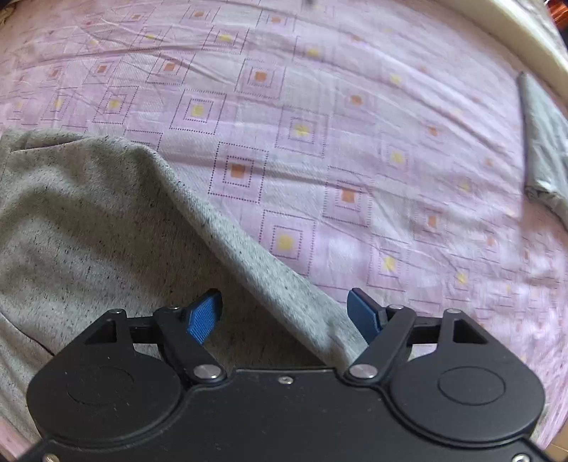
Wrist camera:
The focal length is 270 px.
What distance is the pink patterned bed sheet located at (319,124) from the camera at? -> 7.8in
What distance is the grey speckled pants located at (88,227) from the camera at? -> 5.9in
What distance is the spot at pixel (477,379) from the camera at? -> 1.9in
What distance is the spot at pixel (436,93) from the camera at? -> 8.7in
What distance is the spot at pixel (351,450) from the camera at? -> 1.5in
